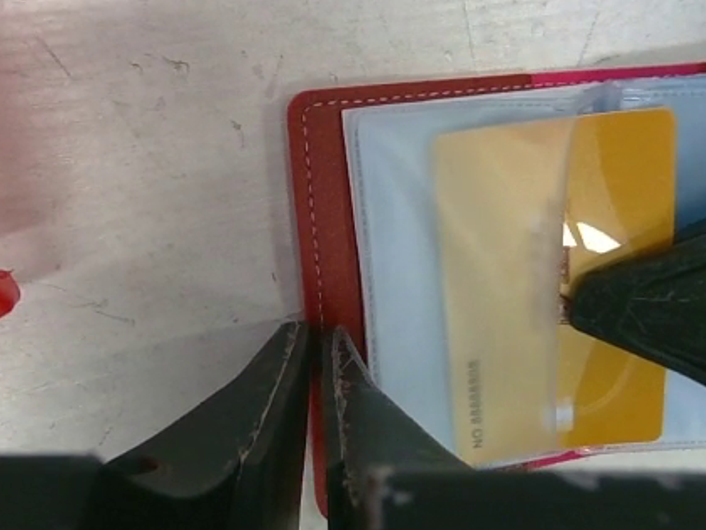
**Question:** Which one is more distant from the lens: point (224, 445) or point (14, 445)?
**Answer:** point (14, 445)

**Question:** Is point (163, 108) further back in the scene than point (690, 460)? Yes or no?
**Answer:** no

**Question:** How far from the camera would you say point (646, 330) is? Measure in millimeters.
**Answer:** 150 mm

